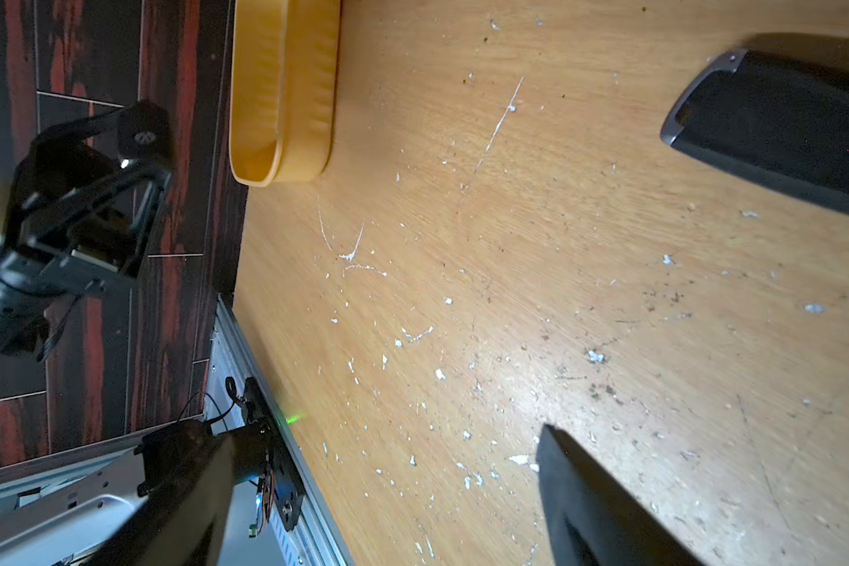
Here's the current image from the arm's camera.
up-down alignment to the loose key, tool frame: Up by 5.7 centimeters
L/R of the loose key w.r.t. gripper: Right
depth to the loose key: 13.1 centimeters
